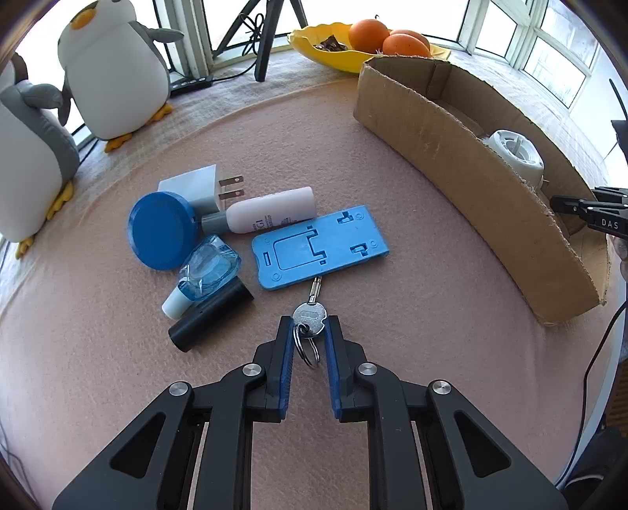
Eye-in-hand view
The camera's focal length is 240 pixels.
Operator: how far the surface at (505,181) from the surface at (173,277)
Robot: roughly 21.3cm
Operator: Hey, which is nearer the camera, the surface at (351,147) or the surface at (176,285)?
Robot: the surface at (176,285)
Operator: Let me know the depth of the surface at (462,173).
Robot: roughly 13.1cm
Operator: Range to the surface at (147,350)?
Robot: roughly 11.8cm
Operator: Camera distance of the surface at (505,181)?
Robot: roughly 10.2cm
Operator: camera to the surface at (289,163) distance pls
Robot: roughly 17.6cm
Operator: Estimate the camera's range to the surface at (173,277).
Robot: roughly 13.7cm
